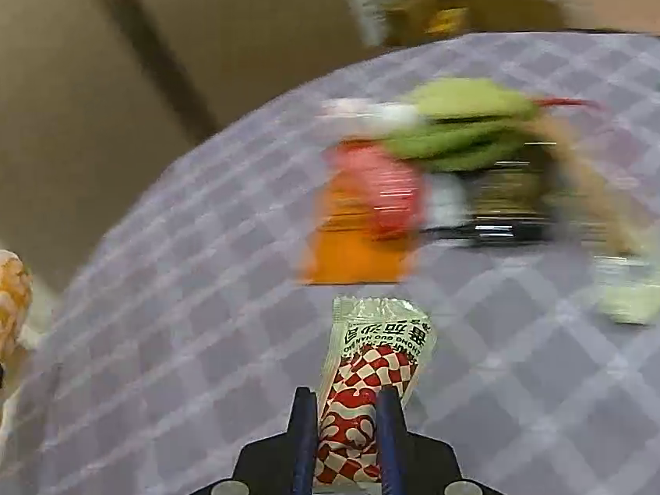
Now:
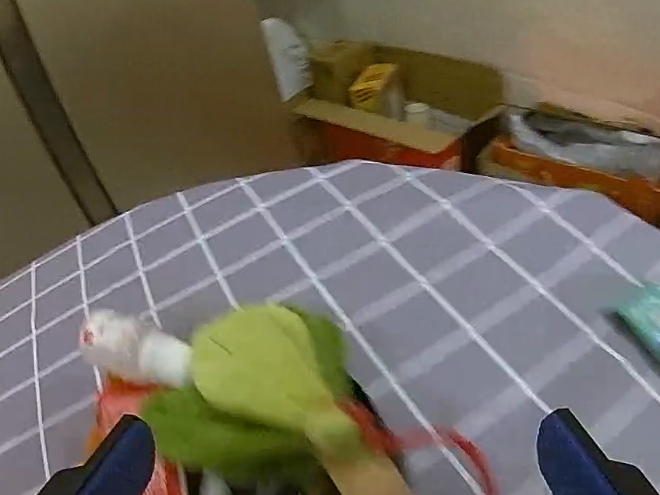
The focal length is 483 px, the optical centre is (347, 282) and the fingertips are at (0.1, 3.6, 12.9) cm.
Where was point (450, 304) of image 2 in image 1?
[559, 92]
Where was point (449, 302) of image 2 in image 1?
[558, 91]
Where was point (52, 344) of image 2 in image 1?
[263, 166]
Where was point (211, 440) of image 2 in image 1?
[443, 138]
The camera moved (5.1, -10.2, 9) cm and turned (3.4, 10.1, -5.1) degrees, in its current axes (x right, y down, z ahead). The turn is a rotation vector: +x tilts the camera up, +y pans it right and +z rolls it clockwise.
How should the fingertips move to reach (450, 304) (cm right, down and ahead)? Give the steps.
Same point in image 1: (559, 92)
Lens distortion: too large to triangulate
Estimated depth ≈ 20.2 cm
Right of the camera = (x - centre x) * depth / focal length = (450 - 347) * 20.2 / 483 = 4.3 cm
Down from the camera = (y - centre y) * depth / focal length = (304 - 282) * 20.2 / 483 = 0.9 cm
From the fingertips = (right, down, depth) - fingertips = (4.3, 0.9, 20.2) - (0.1, 3.6, 12.9) = (4.2, -2.7, 7.3) cm
Between the fingers? no
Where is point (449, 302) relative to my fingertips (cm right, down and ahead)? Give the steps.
Same point in image 1: (558, 91)
Lens distortion: too large to triangulate
Estimated depth ≈ 20.2 cm
Right of the camera = (x - centre x) * depth / focal length = (449 - 347) * 20.2 / 483 = 4.3 cm
Down from the camera = (y - centre y) * depth / focal length = (302 - 282) * 20.2 / 483 = 0.8 cm
From the fingertips = (right, down, depth) - fingertips = (4.3, 0.8, 20.2) - (0.1, 3.6, 12.9) = (4.2, -2.8, 7.3) cm
Between the fingers? no
